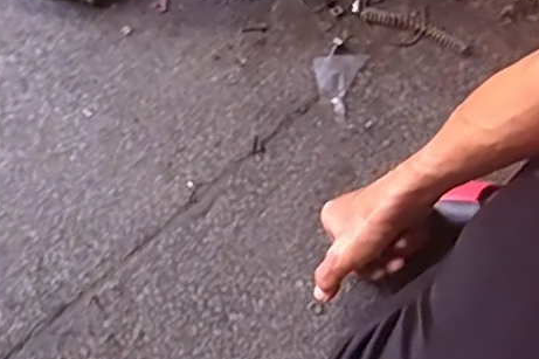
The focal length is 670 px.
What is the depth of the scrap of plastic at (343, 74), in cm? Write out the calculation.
Endpoints: (363, 54), (339, 120)
True size ≈ 6.7 cm
Apparent size = √((363 − 339)² + (120 − 54)²) = 70 px
Distance from the camera = focal length × true size ÷ apparent size = 670 × 6.7 ÷ 70 = 64.1 cm
